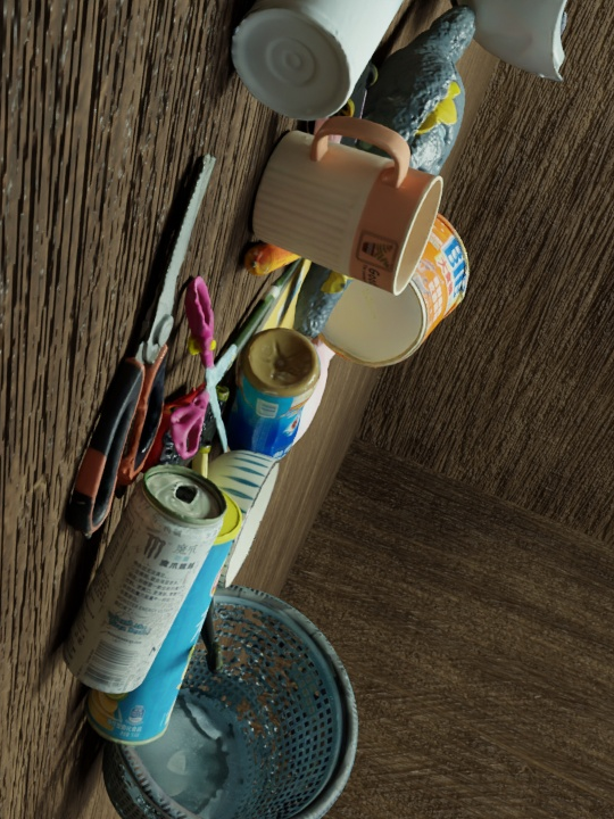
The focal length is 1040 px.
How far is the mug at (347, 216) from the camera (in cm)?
69.0
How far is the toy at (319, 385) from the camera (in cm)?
115.0
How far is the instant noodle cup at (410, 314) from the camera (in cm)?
103.2
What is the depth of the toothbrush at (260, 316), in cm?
83.1
